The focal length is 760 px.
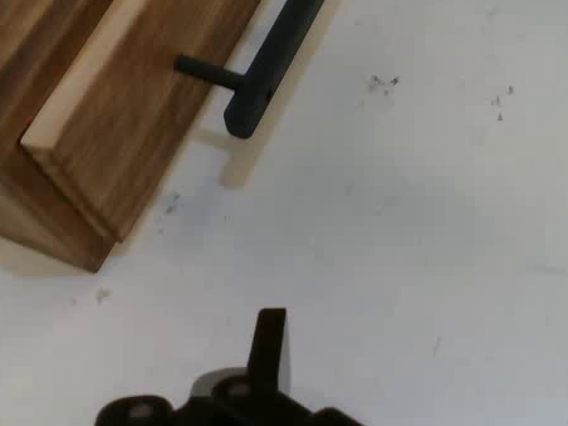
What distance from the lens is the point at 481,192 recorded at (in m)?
0.430

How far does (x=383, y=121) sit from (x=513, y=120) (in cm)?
7.7

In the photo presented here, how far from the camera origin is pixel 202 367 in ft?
1.336

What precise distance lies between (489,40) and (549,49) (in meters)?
0.037

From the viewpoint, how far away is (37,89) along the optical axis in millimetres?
340

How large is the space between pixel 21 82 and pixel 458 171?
0.787 ft

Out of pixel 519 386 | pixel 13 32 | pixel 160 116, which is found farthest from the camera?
pixel 160 116

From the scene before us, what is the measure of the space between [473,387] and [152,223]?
202mm

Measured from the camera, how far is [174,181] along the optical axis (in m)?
0.461

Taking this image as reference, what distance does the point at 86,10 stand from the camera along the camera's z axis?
1.167ft

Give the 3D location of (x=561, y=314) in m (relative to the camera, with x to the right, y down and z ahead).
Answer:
(0.144, 0.053, 0.393)

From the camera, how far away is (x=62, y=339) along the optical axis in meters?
0.425

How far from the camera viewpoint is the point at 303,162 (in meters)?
0.454

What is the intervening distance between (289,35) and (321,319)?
155mm

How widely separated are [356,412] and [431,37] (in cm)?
24.2

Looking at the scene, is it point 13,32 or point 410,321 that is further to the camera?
point 410,321

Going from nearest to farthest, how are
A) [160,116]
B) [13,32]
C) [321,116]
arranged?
[13,32] < [160,116] < [321,116]

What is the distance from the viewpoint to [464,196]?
0.430m

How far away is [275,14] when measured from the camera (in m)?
0.509

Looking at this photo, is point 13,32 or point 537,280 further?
point 537,280

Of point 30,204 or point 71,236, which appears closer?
point 30,204

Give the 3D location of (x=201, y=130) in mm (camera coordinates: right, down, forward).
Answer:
(-51, -52, 474)

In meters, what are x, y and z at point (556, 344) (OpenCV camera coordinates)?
(0.139, 0.068, 0.387)
